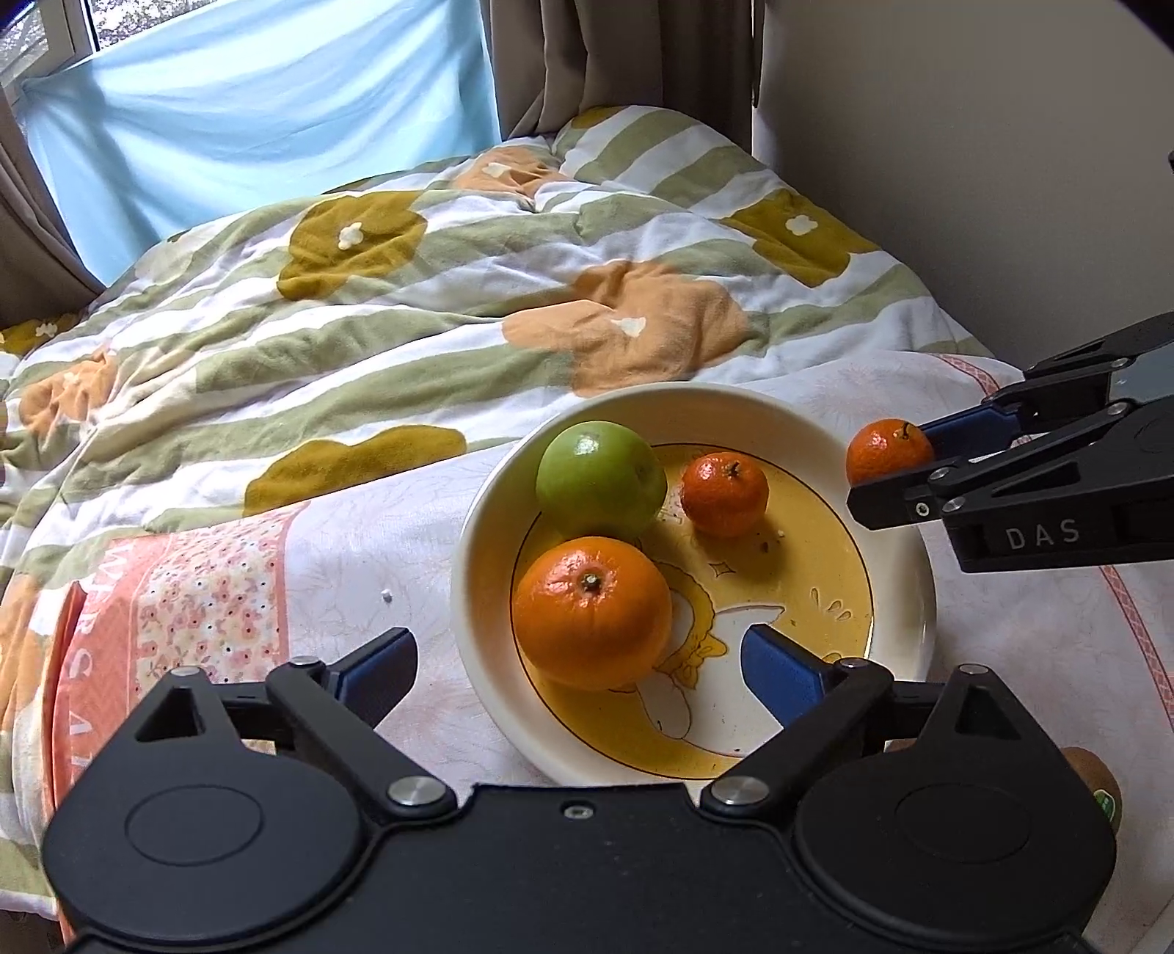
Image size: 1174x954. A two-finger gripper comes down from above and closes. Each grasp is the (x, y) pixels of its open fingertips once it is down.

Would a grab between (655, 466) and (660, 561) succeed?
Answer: No

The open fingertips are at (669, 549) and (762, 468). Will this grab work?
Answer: Yes

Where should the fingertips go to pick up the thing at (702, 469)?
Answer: [[649, 501], [793, 509]]

